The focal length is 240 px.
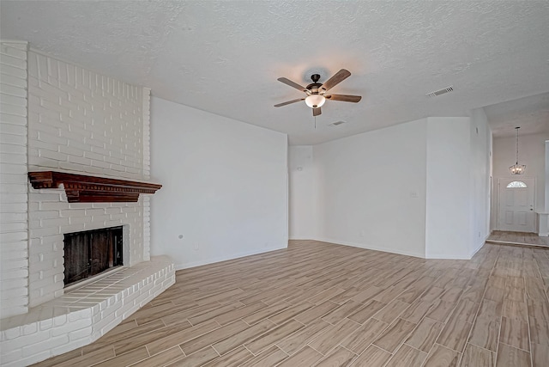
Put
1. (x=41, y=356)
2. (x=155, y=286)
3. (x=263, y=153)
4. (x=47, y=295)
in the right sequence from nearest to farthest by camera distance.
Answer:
(x=41, y=356)
(x=47, y=295)
(x=155, y=286)
(x=263, y=153)

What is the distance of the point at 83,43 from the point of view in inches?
93.5

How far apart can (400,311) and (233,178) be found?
352 centimetres

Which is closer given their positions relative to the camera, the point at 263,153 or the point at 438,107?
the point at 438,107

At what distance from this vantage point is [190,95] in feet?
12.2

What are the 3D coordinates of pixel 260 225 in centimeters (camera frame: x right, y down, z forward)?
(-32, 95, 534)

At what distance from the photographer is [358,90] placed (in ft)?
11.5

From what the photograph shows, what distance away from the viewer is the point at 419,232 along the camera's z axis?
494cm

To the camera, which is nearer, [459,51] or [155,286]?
[459,51]

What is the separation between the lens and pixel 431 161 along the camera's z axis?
4863mm

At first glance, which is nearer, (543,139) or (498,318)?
(498,318)

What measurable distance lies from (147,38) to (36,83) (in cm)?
119

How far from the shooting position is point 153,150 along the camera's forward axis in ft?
12.5

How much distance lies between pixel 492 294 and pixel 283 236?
12.5 ft

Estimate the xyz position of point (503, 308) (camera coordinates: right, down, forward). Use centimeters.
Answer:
(262, 142, 271)

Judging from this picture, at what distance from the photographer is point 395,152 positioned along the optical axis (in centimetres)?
536

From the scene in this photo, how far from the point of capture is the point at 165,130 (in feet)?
12.9

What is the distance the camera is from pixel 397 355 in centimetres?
191

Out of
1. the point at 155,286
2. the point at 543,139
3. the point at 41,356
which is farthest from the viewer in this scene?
the point at 543,139

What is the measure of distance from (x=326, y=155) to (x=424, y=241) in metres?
3.23

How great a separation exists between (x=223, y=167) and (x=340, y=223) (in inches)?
140

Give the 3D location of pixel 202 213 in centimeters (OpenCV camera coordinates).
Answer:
(-133, 55, 433)

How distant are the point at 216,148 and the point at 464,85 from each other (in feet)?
13.3
